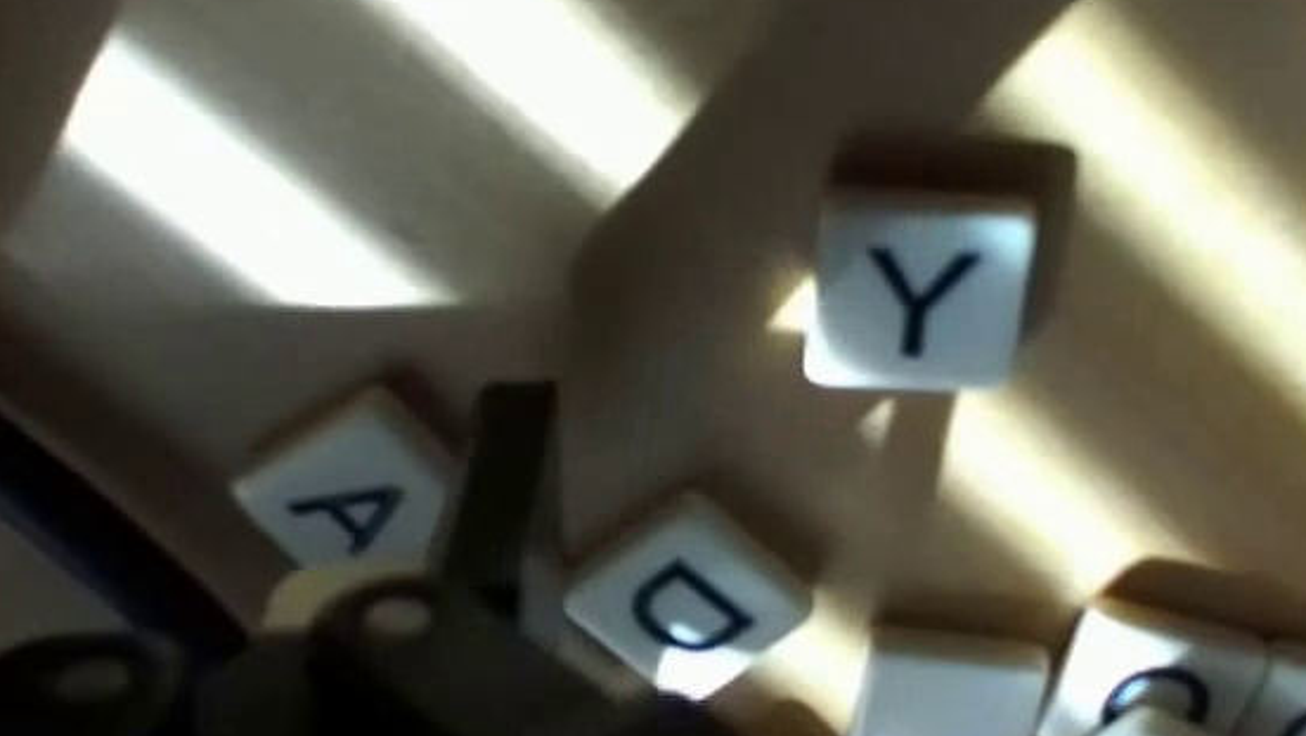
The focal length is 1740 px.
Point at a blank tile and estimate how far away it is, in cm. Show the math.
Pixel: (945, 708)
Opposite edges: (860, 700), (1034, 725)
Size in pixels = sqrt((1034 - 860)^2 + (725 - 700)^2) = 176 px
Actual size ≈ 1.8 cm
Distance = focal length * actual size / size in pixels = 1740 * 1.8 / 176 = 17.8 cm
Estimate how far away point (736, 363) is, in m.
0.16
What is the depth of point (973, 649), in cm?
17.6
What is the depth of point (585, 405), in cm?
16.6
